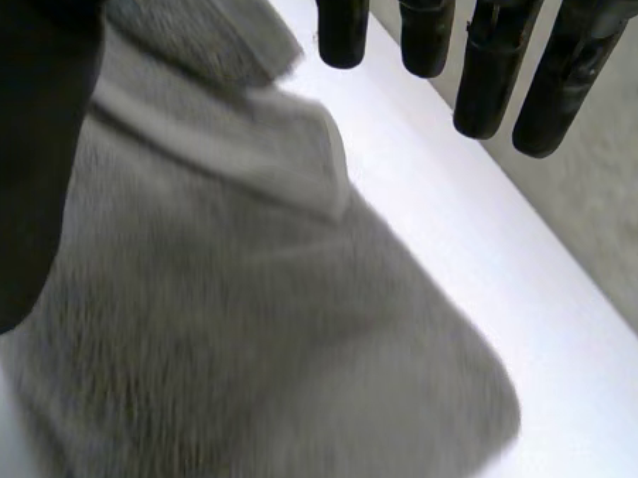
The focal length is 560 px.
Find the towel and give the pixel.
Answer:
(249, 407)

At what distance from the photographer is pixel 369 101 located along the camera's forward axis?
22.49 inches

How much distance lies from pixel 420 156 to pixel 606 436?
0.30m

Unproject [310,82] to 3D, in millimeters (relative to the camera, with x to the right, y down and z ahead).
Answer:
(-8, -146, 532)

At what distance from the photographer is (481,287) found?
0.47m

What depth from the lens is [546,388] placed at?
432mm

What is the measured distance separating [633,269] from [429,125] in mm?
263

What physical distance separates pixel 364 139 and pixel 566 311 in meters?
0.25

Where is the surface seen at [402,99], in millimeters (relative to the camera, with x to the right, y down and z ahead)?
(91, -151, 617)

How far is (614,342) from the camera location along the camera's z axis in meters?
0.54

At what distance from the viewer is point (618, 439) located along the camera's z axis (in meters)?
0.44

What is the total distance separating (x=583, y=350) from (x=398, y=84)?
343 mm

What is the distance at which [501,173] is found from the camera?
64.6 cm

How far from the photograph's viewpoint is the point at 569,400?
438mm

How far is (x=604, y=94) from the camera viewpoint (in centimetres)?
58.4
